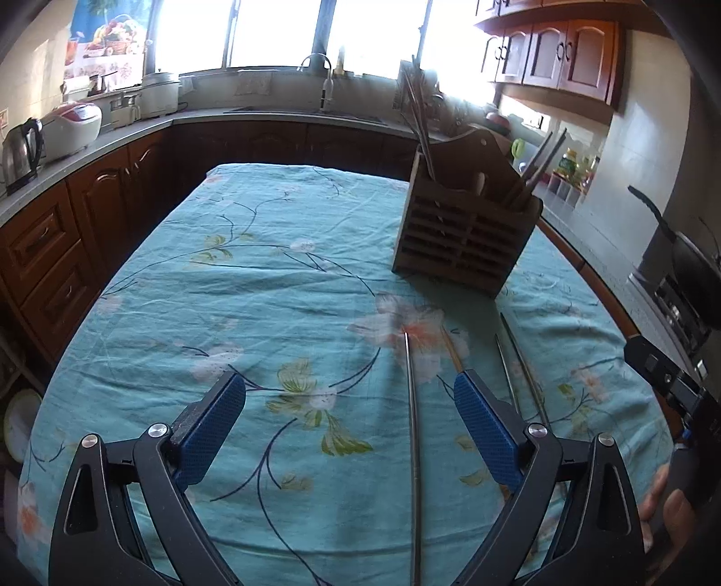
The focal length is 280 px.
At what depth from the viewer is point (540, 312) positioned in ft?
1.02

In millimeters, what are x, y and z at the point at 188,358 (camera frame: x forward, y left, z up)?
(191, 125, -50)

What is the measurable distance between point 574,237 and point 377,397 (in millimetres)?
634

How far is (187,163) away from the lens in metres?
1.14

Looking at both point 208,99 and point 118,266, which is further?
point 208,99

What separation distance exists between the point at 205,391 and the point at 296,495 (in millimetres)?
97

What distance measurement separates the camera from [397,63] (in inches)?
52.20

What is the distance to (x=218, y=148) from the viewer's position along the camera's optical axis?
1.11 m

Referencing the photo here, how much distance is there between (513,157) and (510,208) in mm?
1523

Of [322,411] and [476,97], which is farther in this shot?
[476,97]

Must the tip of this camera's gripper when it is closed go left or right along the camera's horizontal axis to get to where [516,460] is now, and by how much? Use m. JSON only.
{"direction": "right", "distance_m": 0.050}

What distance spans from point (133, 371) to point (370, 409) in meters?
0.19

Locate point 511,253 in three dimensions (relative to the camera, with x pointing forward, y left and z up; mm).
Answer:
(275, -187, 48)

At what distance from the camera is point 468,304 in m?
0.30

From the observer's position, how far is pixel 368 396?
0.20 m

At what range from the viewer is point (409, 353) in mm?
233

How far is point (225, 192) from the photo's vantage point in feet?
1.39

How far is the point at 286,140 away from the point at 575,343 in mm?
1290

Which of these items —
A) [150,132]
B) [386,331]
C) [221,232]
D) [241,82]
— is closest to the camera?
[386,331]

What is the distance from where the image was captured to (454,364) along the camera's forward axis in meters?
0.23

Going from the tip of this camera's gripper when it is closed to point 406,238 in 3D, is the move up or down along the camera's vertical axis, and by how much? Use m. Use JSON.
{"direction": "up", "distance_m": 0.098}

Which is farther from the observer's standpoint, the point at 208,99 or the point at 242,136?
the point at 208,99

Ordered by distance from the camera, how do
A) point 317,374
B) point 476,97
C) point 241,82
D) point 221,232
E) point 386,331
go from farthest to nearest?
point 476,97 > point 241,82 > point 221,232 > point 386,331 > point 317,374

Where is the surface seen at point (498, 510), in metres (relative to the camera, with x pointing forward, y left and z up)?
(0.132, -0.108, -0.153)

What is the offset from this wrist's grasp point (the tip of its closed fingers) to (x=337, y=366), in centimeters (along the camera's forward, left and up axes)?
(8.3, 0.7, -2.0)

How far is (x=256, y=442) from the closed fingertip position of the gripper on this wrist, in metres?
0.09

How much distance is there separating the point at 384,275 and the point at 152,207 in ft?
4.18
